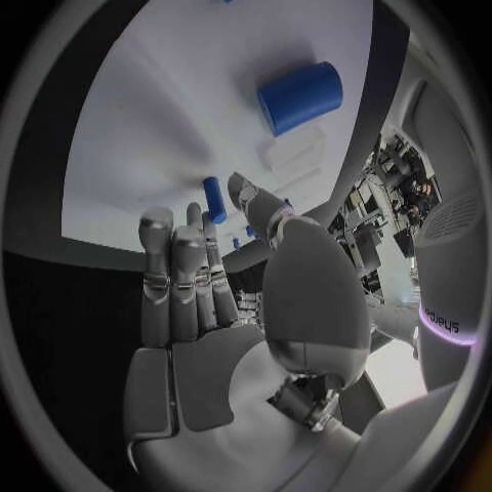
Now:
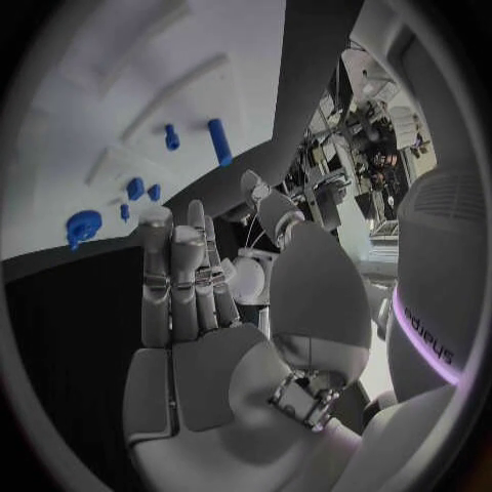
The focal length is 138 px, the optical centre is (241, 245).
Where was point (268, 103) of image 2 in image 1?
[331, 182]
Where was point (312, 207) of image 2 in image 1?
[352, 250]
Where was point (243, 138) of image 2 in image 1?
[313, 202]
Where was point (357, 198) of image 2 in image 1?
[395, 236]
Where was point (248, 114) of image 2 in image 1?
[320, 189]
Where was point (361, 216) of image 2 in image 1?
[401, 255]
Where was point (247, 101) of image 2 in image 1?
[321, 184]
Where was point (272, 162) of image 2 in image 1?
[324, 214]
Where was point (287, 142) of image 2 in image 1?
[336, 200]
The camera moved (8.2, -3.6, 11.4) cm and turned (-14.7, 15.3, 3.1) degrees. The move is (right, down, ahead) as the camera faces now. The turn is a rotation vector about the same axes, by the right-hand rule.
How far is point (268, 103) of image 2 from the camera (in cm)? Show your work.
In image 1: (331, 182)
Lens distortion: too large to triangulate
Depth ≈ 13.6 cm
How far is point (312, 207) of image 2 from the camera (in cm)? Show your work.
In image 1: (352, 250)
Lens distortion: too large to triangulate
Depth ≈ 114.4 cm
